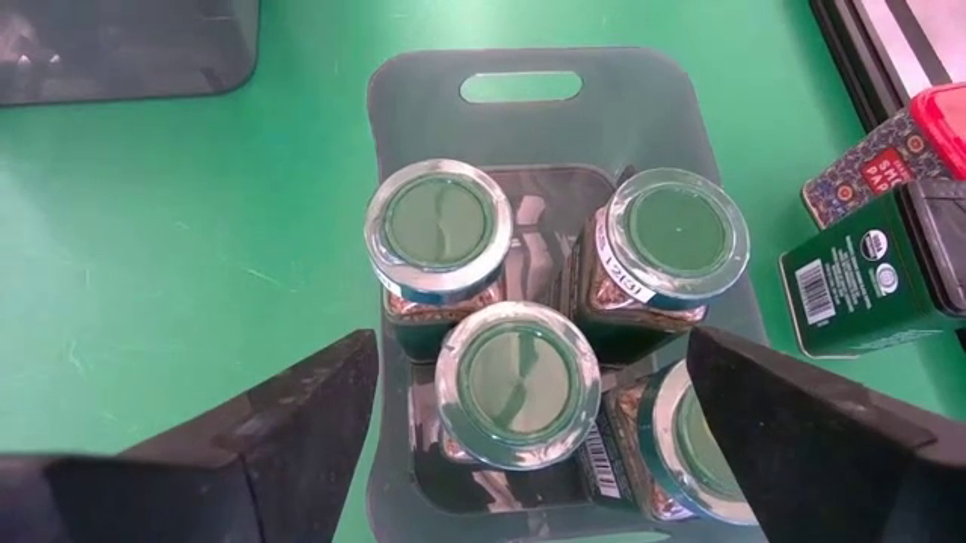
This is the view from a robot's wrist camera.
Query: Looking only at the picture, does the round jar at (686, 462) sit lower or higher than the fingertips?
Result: Lower.
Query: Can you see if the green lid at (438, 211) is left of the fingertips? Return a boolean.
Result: True
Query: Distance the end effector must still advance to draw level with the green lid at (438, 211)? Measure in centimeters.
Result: 4.9 cm.
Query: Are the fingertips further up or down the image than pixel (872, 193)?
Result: Down.
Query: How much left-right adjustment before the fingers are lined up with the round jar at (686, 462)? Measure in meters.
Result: Right by 0.043 m.
